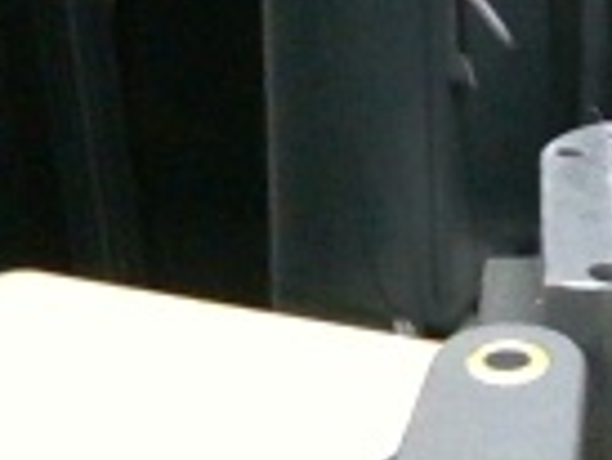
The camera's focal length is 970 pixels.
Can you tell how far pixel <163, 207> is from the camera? Approximately 176 centimetres.
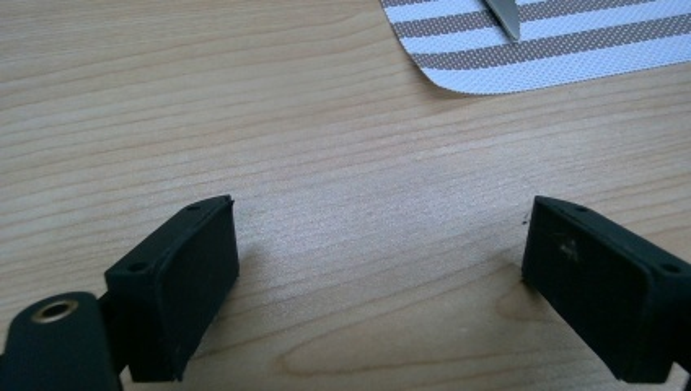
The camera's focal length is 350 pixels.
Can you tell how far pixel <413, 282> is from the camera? Approximately 10 centimetres.
